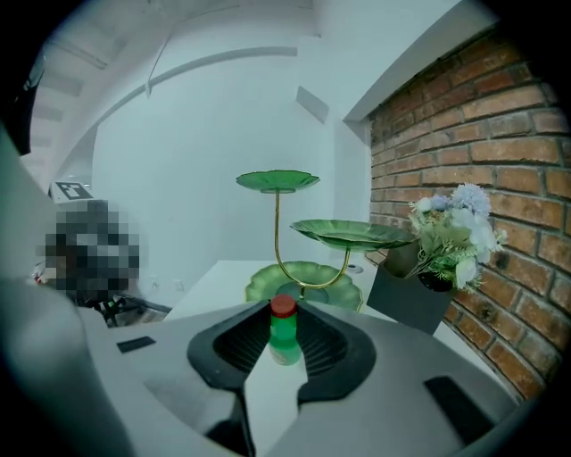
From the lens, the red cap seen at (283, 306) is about 97 mm away.
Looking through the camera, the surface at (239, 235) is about 786 mm away.
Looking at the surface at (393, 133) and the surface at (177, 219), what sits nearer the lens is the surface at (393, 133).
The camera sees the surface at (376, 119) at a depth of 473 mm.
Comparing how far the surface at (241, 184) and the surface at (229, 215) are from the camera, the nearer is the surface at (241, 184).
